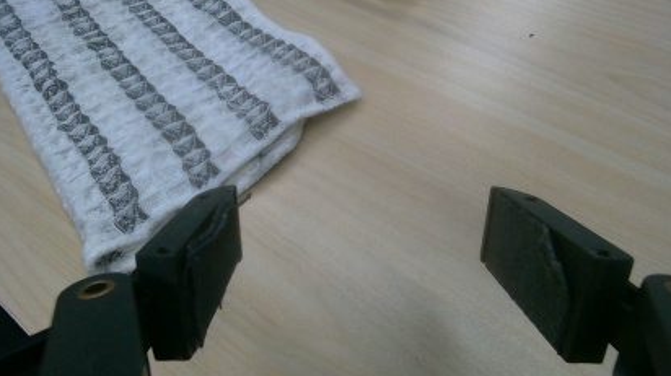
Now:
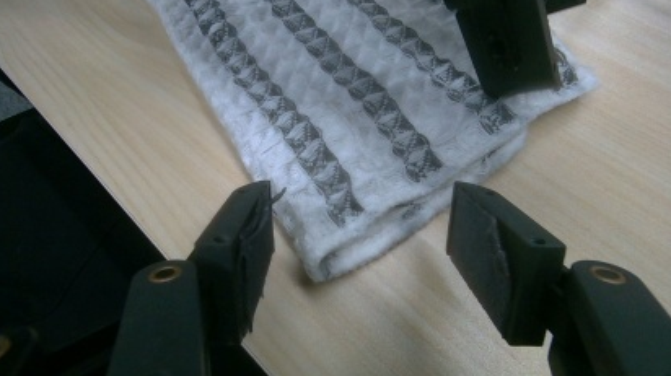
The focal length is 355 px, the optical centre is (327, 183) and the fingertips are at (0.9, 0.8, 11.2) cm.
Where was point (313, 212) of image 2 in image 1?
[98, 224]
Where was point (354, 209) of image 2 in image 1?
[142, 218]
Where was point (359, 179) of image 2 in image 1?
[147, 193]
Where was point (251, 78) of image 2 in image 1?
[74, 123]
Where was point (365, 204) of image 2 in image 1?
[149, 212]
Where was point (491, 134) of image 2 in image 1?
[259, 140]
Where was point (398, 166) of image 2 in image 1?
[183, 178]
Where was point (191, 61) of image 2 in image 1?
[22, 114]
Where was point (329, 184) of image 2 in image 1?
[125, 201]
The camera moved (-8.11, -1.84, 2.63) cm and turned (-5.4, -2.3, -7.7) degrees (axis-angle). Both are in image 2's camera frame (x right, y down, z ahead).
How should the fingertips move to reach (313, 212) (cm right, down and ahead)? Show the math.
In image 1: (98, 224)
Lens distortion: small
With the camera's turn undone = (98, 224) rotated by (5.4, 2.3, 7.7) degrees = (117, 161)
Shift in x = 117 - 313 = -196 px
Pixels from centre = 117 - 327 = -210 px
Depth = (focal length * move right - pixels from centre * move ahead) / shift = (355 * (-8.11) - (-210) * 2.63) / (-196) = (-2879.05 - (-552.3)) / (-196) = -2326.75 / (-196) = 11.9 cm
Right of the camera = (x - centre x) * depth / focal length = (313 - 327) * 11.9 / 355 = -0.5 cm
Down from the camera = (y - centre y) * depth / focal length = (212 - 183) * 11.9 / 355 = 1.0 cm
From the fingertips = (right, down, depth) - fingertips = (-0.5, 1.0, 11.9) - (0.9, 0.8, 11.2) = (-1.4, 0.2, 0.7) cm
Is that point where the fingertips would close? maybe
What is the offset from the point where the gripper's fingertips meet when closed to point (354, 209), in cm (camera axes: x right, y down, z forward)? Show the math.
In image 1: (142, 218)
Lens distortion: small
With the camera's turn undone = (142, 218) rotated by (5.4, 2.3, 7.7) degrees = (159, 161)
Shift in x = 159 - 354 = -195 px
Pixels from centre = 159 - 327 = -168 px
Depth = (focal length * move right - pixels from centre * move ahead) / shift = (355 * (-8.11) - (-168) * 2.63) / (-195) = (-2879.05 - (-441.84)) / (-195) = -2437.21 / (-195) = 12.5 cm
Right of the camera = (x - centre x) * depth / focal length = (354 - 327) * 12.5 / 355 = 1.0 cm
Down from the camera = (y - centre y) * depth / focal length = (209 - 183) * 12.5 / 355 = 0.9 cm
From the fingertips = (right, down, depth) - fingertips = (1.0, 0.9, 12.5) - (0.9, 0.8, 11.2) = (0.1, 0.1, 1.3) cm
Is that point where the fingertips would close? maybe
